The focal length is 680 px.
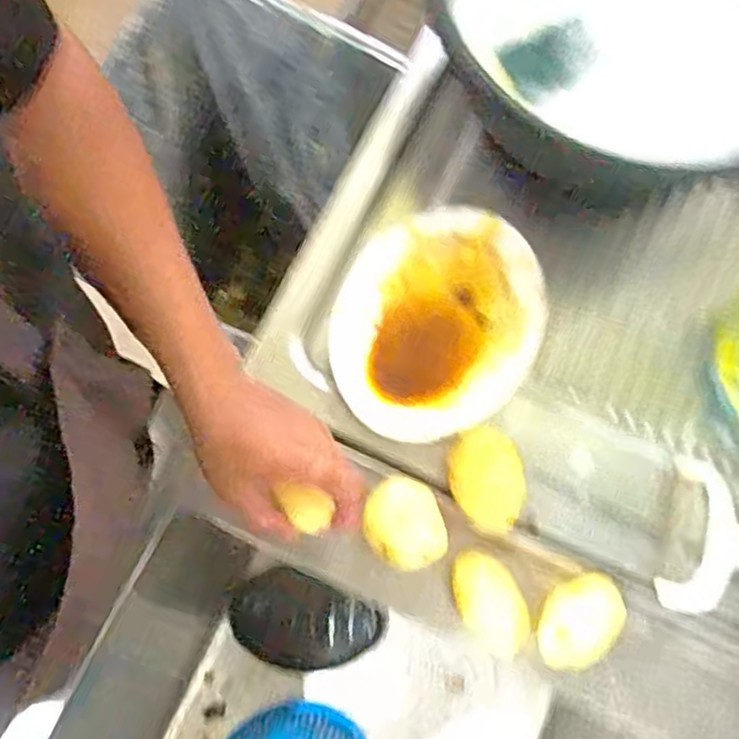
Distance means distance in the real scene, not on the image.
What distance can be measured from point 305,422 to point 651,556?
12.32 inches

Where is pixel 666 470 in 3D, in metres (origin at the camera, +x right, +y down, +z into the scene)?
(0.260, 0.088, 0.591)

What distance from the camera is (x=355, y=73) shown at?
0.864m

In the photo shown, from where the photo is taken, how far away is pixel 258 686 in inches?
39.90

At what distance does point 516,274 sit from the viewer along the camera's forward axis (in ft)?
2.038

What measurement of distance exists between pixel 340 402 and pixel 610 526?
253 millimetres

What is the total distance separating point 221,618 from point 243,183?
68.9cm

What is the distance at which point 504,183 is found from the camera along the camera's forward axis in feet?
2.390

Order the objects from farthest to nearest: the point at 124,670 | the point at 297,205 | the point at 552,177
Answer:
1. the point at 297,205
2. the point at 124,670
3. the point at 552,177

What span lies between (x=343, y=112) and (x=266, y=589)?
0.718m

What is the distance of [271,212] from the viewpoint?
1143 millimetres

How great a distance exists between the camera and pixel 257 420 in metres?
0.480

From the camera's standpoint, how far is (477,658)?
3.493 feet

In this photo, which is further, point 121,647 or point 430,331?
point 121,647

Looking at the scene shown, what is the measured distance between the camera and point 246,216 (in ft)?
3.745

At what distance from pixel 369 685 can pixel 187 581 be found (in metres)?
0.327

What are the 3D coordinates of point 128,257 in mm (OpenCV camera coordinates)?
(-163, -76, 459)

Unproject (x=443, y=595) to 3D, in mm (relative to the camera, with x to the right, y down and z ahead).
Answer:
(59, 180, 539)

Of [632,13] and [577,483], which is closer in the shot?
[577,483]

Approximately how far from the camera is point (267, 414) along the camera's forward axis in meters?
0.482

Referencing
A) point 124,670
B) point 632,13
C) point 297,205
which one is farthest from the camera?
point 297,205

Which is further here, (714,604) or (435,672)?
(435,672)

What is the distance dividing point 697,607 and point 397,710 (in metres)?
0.646
